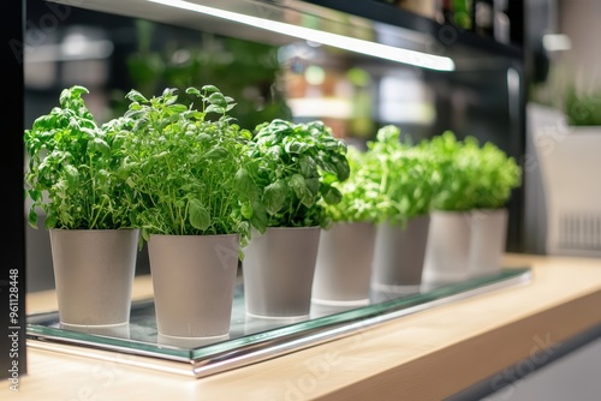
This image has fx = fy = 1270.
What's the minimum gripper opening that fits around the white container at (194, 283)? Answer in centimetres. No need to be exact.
About 10 cm.

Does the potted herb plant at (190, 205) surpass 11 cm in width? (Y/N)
Y.

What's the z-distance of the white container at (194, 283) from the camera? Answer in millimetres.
About 1582 mm.

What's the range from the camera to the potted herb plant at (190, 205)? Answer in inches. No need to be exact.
About 61 in.

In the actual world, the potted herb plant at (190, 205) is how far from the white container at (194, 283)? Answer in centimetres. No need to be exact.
About 10 cm.

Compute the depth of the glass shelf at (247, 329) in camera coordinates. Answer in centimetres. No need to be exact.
About 168 cm.

